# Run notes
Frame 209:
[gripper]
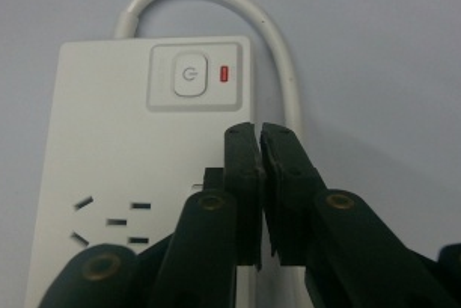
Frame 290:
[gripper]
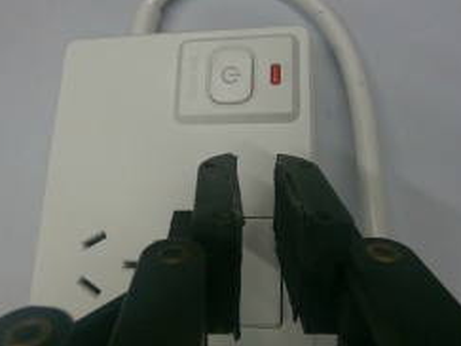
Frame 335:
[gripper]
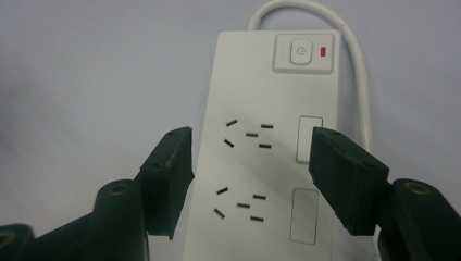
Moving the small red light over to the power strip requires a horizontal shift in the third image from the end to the left.
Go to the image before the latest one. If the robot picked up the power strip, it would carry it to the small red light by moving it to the right in the frame.
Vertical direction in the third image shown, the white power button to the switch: down.
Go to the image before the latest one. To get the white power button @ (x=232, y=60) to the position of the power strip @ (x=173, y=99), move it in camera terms 19 mm to the left, 13 mm down and 0 mm forward.
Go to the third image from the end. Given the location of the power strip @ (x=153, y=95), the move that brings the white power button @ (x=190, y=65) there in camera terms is 15 mm to the left, 12 mm down and 1 mm back.
